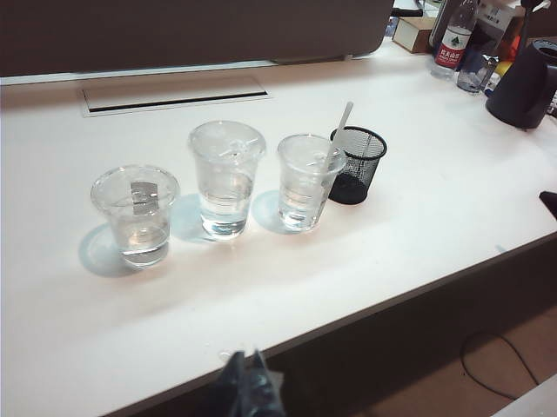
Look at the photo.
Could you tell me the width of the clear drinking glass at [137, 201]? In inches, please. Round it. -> 3
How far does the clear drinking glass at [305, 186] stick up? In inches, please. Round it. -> 5
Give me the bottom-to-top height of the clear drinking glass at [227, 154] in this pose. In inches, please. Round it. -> 6
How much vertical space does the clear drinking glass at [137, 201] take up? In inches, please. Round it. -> 4
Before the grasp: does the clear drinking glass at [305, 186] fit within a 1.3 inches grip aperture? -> no
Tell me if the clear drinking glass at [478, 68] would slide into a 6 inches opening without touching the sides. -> yes
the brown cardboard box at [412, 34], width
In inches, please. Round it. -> 5
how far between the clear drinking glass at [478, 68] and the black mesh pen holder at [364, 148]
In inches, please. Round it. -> 24
